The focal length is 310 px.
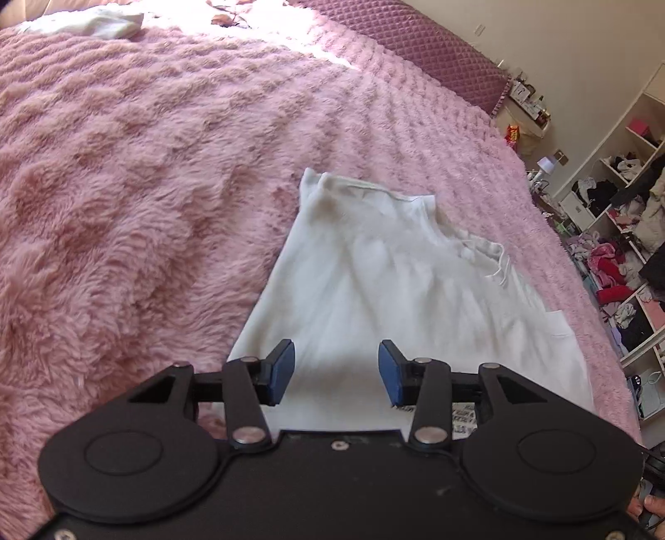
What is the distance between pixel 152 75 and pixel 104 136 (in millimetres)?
178

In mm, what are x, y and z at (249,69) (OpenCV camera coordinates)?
(-179, -390, 493)

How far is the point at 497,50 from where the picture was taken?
62.86 inches

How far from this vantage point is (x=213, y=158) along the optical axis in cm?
25.9

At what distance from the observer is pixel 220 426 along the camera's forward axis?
0.13 meters

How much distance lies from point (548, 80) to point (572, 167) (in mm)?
858

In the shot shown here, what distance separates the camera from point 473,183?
0.68 metres

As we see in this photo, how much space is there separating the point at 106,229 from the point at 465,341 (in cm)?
31.0

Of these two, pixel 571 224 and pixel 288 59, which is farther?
pixel 571 224

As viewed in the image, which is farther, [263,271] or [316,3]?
[316,3]

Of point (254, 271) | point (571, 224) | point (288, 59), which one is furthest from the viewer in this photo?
point (571, 224)

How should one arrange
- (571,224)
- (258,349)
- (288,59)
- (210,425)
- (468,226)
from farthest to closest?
(571,224) → (288,59) → (468,226) → (258,349) → (210,425)

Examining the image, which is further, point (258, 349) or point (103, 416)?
point (258, 349)

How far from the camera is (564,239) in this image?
6.966ft

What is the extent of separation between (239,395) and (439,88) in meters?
1.82

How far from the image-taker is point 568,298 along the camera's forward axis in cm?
57.3

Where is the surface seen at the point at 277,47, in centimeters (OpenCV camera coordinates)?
(-19.0, -66.6, 74.2)

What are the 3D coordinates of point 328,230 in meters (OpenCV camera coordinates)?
(-0.012, -0.035, 0.278)

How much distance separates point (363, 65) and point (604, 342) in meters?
1.42

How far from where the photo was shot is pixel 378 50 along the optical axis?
138.9 cm

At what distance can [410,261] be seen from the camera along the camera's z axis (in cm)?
31.4

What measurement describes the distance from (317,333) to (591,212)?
2870 mm

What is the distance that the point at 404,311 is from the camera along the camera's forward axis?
0.26 m
